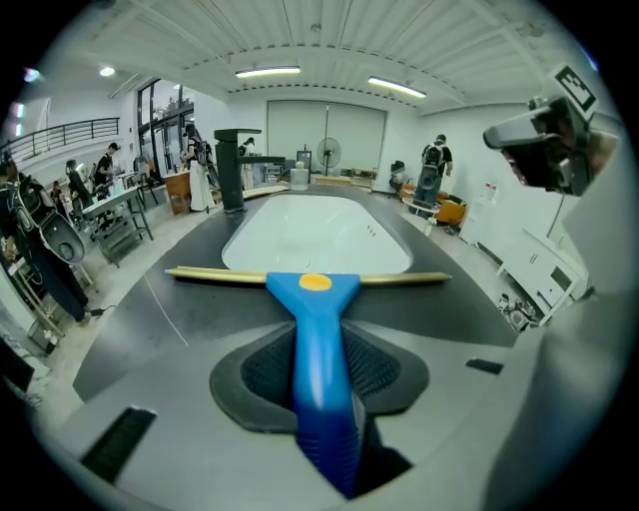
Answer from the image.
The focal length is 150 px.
the blade at (210, 273) vs the spot at (439, 267) nearer	the blade at (210, 273)
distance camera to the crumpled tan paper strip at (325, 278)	not visible
the spot at (404, 154) → the spot at (402, 259) length	18.1 feet
the spot at (289, 149) range from camera	12.6 feet
